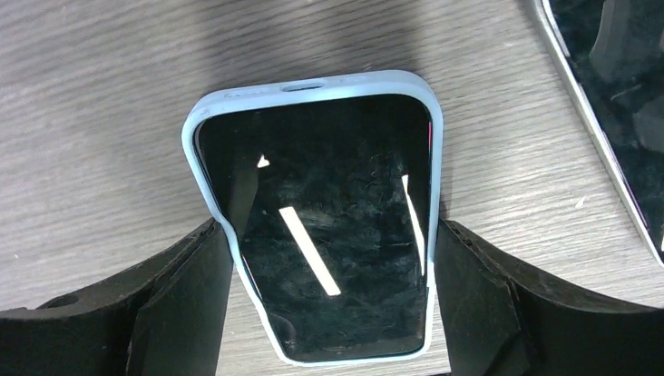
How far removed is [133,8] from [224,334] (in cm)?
16.3

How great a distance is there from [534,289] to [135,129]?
120mm

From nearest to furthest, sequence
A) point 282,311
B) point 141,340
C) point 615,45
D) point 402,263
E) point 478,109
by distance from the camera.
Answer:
point 141,340, point 615,45, point 478,109, point 402,263, point 282,311

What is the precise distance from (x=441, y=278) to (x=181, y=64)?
0.104m

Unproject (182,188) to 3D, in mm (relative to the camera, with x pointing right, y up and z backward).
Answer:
(-53, 0, -141)

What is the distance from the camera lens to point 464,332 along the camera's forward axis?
0.348 ft

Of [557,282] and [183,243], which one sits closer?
[557,282]

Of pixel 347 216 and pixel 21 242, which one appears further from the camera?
pixel 21 242

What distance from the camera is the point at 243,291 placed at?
0.183 metres

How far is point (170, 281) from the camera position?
89 millimetres

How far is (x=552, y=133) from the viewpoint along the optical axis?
0.411 ft

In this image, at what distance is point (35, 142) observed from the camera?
128 mm

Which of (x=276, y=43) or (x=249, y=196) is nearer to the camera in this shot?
(x=276, y=43)

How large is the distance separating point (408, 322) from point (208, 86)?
127 millimetres

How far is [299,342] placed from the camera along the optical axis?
0.609ft

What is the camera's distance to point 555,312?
0.062 meters

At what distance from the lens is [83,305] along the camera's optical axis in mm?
70

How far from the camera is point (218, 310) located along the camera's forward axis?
12.2cm

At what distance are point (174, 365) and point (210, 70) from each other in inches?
3.01

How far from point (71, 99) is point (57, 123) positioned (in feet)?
0.038

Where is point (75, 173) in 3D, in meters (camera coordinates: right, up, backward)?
(-0.088, 0.005, -0.137)

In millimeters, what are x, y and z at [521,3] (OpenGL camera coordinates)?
(49, 48, -99)

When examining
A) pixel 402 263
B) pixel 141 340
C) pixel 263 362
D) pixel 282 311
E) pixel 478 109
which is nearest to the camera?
pixel 141 340
